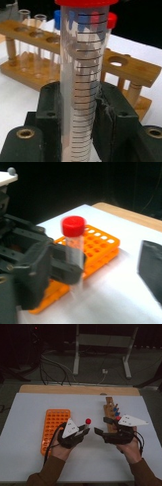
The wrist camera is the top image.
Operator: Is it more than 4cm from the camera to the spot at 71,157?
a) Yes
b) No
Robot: a)
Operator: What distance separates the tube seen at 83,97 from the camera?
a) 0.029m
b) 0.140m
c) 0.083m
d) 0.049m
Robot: c)
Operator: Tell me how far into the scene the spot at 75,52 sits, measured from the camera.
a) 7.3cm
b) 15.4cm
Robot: a)
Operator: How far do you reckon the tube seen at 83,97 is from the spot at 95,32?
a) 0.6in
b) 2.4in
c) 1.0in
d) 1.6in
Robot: c)
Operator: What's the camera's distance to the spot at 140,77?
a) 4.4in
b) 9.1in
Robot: b)
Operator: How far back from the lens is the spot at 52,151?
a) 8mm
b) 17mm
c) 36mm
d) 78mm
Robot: d)
